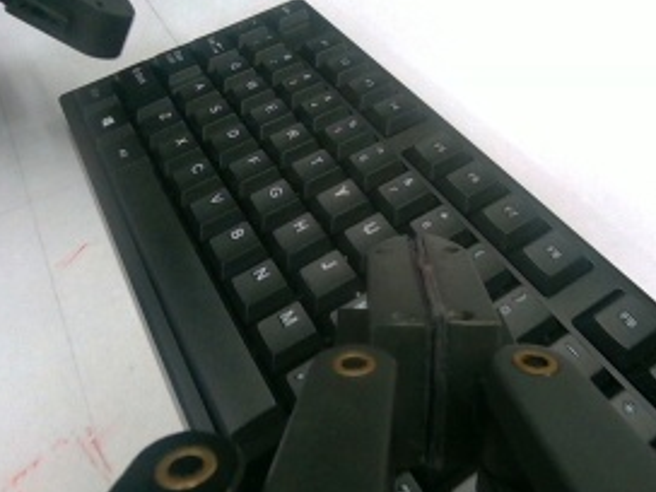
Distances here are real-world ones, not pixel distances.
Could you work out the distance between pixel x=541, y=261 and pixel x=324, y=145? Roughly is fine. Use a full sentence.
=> The real-world distance between pixel x=541, y=261 and pixel x=324, y=145 is approximately 9 centimeters.
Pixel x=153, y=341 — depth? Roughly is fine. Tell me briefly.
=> The range from the camera to pixel x=153, y=341 is 18 centimeters.
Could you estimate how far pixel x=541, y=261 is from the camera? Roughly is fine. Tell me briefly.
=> The range from the camera to pixel x=541, y=261 is 15 centimeters.
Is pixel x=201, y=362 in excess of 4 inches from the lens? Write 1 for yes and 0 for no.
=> 1
